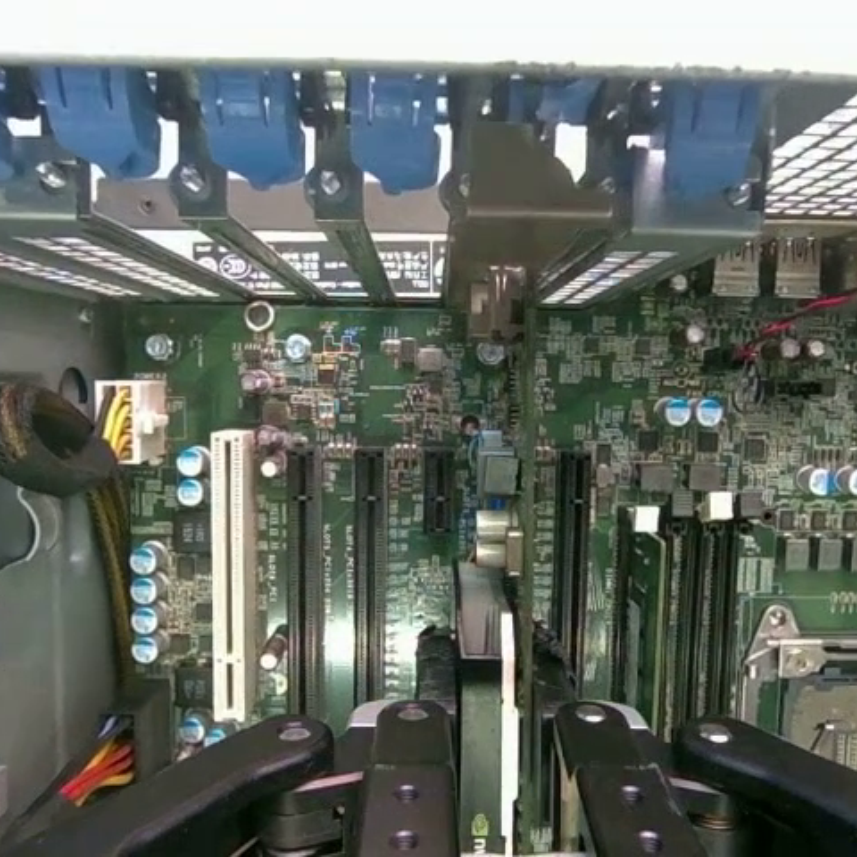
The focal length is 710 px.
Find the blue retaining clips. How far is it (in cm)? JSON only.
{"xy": [254, 116], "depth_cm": 8.9}
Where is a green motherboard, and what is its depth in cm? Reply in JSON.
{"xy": [361, 357], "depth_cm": 21.3}
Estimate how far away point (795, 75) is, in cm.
6.5
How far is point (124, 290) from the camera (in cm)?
18.4
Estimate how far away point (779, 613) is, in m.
0.22
